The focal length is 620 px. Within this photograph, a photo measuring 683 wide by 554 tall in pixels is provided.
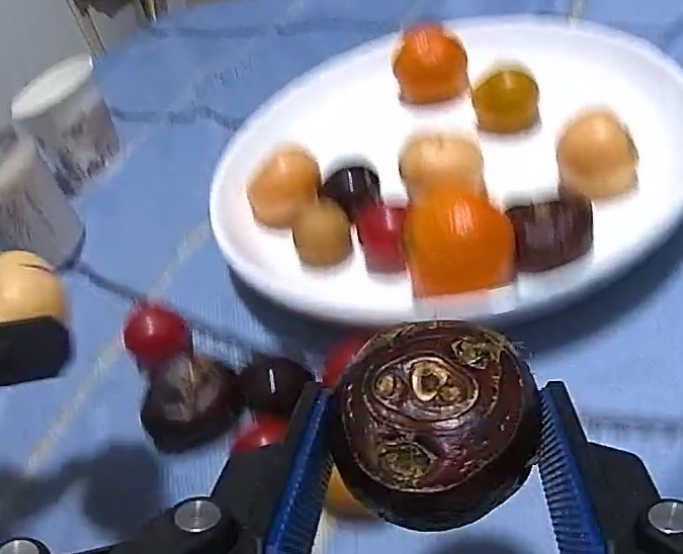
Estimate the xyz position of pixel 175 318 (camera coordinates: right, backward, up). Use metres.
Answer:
(-0.079, -0.287, -0.020)

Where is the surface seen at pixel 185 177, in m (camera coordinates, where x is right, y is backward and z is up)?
(-0.108, -0.416, 0.067)

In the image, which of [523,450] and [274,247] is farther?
[274,247]

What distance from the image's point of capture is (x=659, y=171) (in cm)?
26.4

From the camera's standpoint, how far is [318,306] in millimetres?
239

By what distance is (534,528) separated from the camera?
7.33 inches

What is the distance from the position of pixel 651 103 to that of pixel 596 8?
18.0 centimetres

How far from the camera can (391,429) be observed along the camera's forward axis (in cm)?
10.9

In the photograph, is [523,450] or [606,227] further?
[606,227]

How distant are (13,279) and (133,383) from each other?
13.0 centimetres

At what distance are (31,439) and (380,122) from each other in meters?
0.276

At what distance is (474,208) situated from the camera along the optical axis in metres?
0.230

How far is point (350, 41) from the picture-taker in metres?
0.508

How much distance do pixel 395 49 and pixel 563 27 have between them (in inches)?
4.45

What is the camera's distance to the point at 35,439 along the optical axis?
28.6cm

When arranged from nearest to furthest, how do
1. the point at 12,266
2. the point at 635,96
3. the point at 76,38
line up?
the point at 12,266 < the point at 635,96 < the point at 76,38

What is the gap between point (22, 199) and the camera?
35.1 cm

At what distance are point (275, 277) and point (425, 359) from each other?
0.160 metres

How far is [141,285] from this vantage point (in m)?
0.344

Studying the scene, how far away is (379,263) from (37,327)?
0.497 ft

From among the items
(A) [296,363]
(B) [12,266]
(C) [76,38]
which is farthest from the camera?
(C) [76,38]

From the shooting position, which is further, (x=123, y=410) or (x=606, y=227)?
(x=123, y=410)

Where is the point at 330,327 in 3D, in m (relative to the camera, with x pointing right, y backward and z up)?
(-0.005, -0.278, -0.022)
